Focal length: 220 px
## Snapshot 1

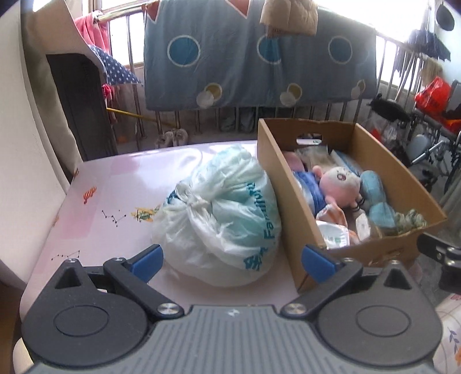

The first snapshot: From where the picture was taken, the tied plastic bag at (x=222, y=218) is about 31.8 cm away.
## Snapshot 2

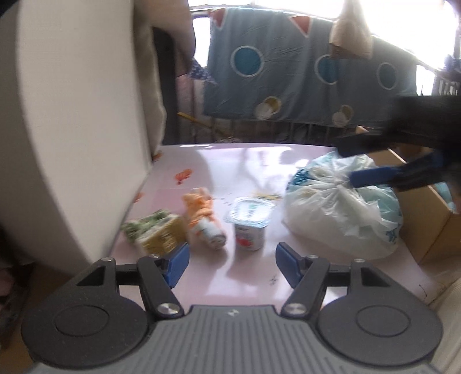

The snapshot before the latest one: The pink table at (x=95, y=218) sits 42.2 cm from the camera.
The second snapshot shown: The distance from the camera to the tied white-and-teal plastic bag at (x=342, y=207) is 30.8 cm.
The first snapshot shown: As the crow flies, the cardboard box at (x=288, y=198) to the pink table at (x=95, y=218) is 41.8 cm.
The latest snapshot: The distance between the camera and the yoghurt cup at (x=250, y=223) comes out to 29.3 cm.
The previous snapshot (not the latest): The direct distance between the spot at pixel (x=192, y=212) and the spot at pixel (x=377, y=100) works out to 136.1 cm.
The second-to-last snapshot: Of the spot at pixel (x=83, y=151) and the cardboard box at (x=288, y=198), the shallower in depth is the cardboard box at (x=288, y=198).
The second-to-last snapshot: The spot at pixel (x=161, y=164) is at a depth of 55.9 cm.
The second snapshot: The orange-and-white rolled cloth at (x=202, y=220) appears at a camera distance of 33.9 cm.
